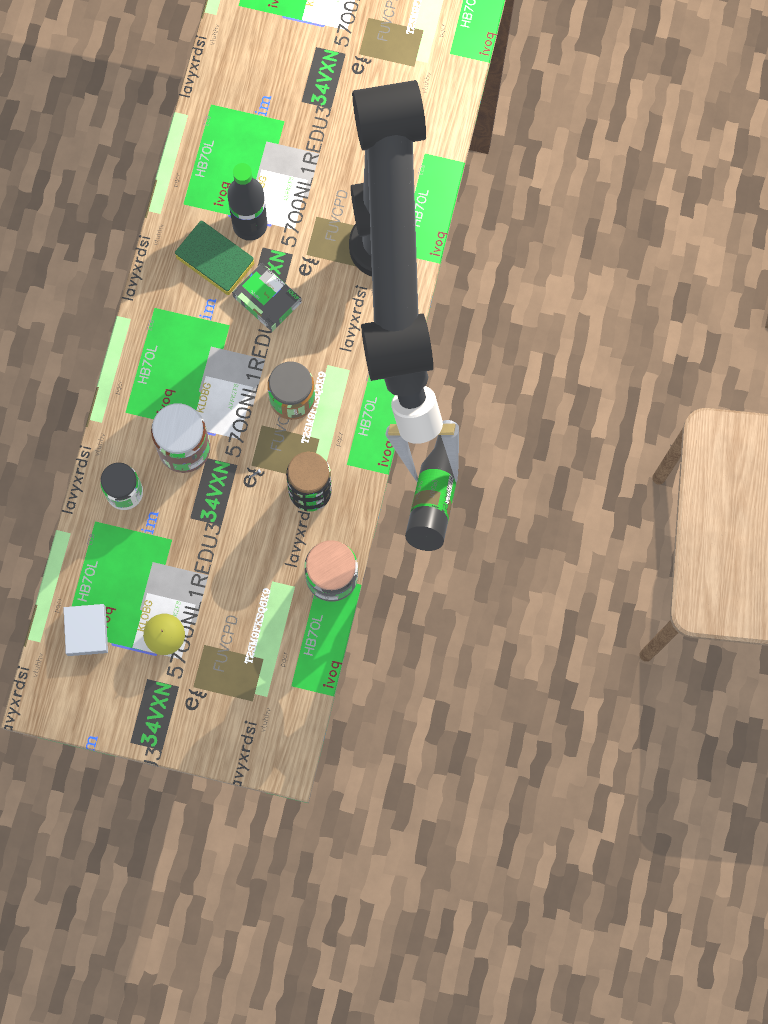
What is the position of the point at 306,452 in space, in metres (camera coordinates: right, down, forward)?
(-0.124, -0.095, 3.121)

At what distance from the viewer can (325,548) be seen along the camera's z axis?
10.244ft

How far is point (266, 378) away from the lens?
3.29 metres

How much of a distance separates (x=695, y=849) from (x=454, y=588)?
725 mm

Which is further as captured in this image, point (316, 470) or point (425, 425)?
point (316, 470)

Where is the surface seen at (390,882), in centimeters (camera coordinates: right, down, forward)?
(1.3, 74.9, 395.7)

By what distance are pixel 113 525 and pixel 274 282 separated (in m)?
0.49

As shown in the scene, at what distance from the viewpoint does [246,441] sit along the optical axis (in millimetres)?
3267

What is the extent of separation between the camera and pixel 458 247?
4.25 meters

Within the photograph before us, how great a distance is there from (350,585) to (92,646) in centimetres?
43.0

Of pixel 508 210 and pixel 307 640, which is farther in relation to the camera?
pixel 508 210

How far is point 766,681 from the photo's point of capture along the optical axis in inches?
159.71

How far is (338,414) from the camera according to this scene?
3279 mm

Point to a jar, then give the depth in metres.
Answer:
(331,571), 3.114 metres

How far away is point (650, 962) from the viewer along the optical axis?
393.0 cm

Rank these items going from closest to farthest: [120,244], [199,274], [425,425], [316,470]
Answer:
[425,425], [316,470], [199,274], [120,244]

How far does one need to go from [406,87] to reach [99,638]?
103.0cm

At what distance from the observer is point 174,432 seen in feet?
10.27
